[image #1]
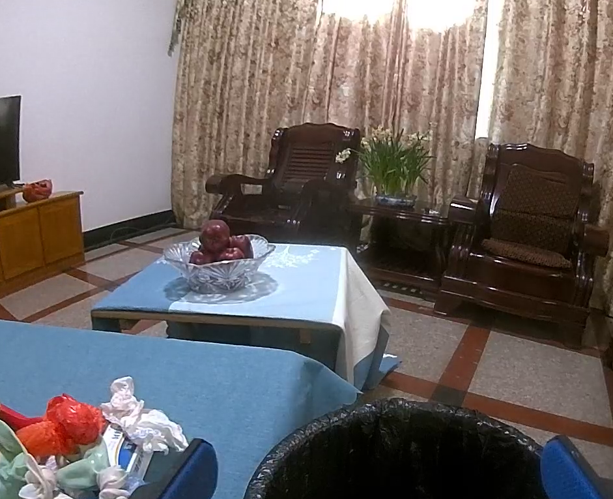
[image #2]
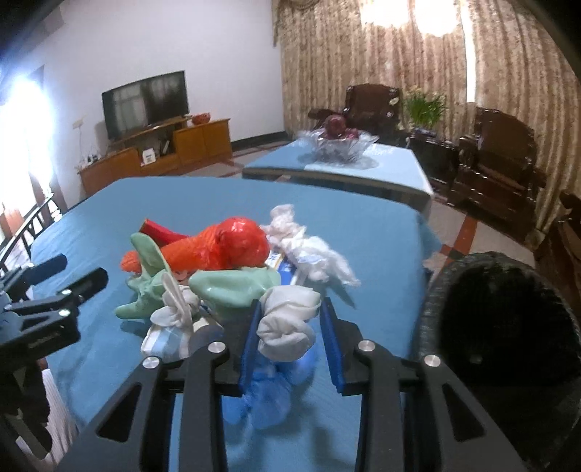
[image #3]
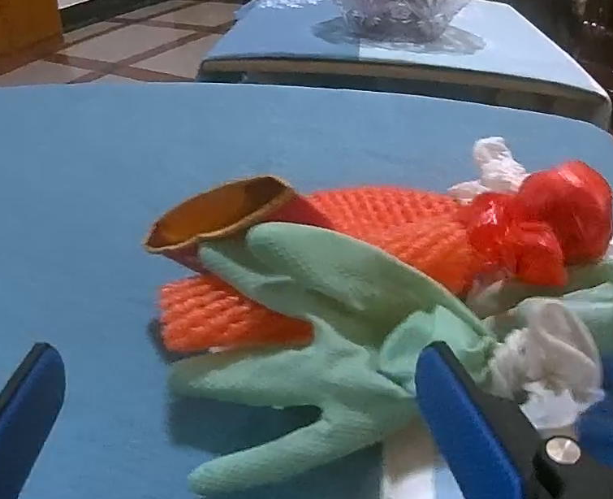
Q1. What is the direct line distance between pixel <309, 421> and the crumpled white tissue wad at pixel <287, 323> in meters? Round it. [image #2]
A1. Roughly 0.1 m in a straight line.

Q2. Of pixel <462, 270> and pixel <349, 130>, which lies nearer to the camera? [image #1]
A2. Should be pixel <462, 270>.

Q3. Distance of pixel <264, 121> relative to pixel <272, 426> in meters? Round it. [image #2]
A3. 4.0 m or so.

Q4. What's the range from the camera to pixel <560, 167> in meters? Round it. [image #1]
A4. About 2.1 m.

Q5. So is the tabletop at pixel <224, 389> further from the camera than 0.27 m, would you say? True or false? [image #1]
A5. True

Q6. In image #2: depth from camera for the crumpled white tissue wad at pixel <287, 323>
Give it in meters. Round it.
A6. The crumpled white tissue wad at pixel <287, 323> sits about 0.1 m away.

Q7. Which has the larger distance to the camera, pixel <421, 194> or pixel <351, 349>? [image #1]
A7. The farther one is pixel <421, 194>.

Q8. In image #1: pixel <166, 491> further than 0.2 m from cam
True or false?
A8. False

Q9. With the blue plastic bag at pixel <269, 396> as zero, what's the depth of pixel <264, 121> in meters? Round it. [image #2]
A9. Pixel <264, 121> is 3.3 m farther back.

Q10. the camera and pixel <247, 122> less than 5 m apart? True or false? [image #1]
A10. True

